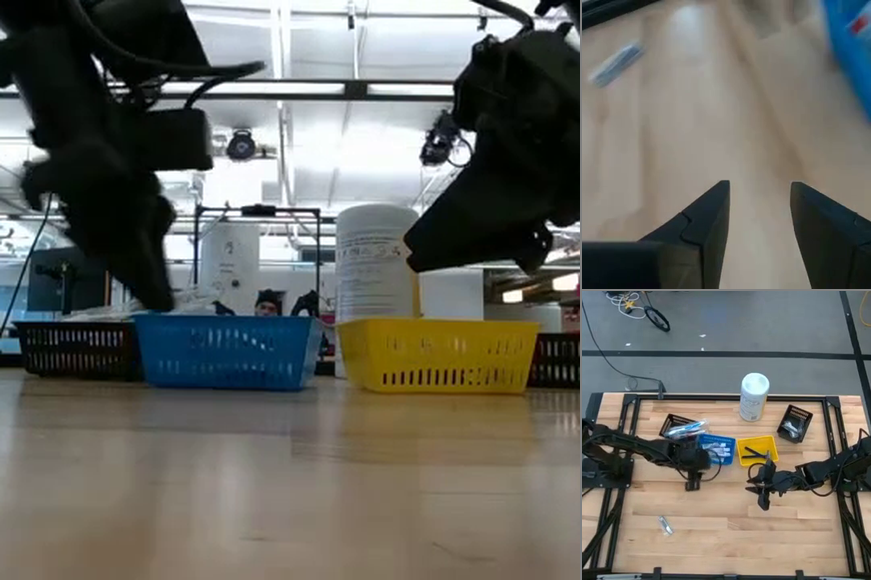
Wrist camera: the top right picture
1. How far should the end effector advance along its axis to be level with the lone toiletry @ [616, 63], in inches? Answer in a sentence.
Only counting the approach direction, the lone toiletry @ [616, 63] is forward of the fingertip plane by 11.1 in.
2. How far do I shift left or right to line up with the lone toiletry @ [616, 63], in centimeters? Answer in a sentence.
Laterally, the lone toiletry @ [616, 63] lies away from the gripper tips by 18.4 cm left.
